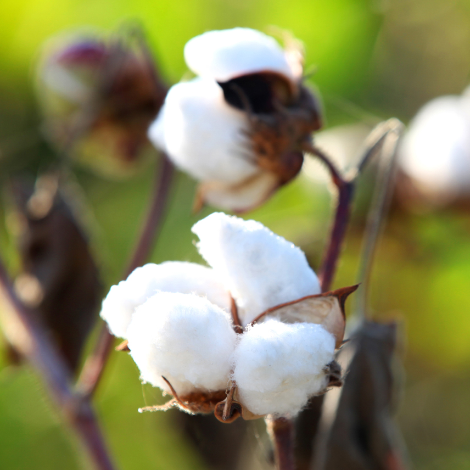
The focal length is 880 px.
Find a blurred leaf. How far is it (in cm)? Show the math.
Location: (56, 268)
Edges: (38, 179), (76, 368)
Span in the image = √((76 - 38)² + (368 - 179)²) = 193 px
Real span ≈ 7.4 cm
Distance from the camera = focal length · real span / span in the image = 880 · 7.4 / 193 = 33.7 cm
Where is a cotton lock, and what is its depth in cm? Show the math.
Location: (156, 283)
Edges: (102, 305), (216, 274)
Span in the image = √((216 - 102)² + (305 - 274)²) = 118 px
Real span ≈ 2.9 cm
Distance from the camera = focal length · real span / span in the image = 880 · 2.9 / 118 = 21.6 cm
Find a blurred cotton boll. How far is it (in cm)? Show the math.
Location: (238, 118)
Edges: (228, 207), (247, 29)
Span in the image = √((247 - 228)² + (207 - 29)²) = 179 px
Real span ≈ 5.1 cm
Distance from the camera = focal length · real span / span in the image = 880 · 5.1 / 179 = 25.1 cm
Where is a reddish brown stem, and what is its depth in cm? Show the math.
Location: (136, 260)
Edges: (85, 395), (172, 164)
Span in the image = √((172 - 85)² + (395 - 164)²) = 247 px
Real span ≈ 8.8 cm
Distance from the camera = focal length · real span / span in the image = 880 · 8.8 / 247 = 31.4 cm
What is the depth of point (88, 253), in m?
0.343
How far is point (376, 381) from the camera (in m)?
0.261
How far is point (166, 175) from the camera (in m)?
0.327
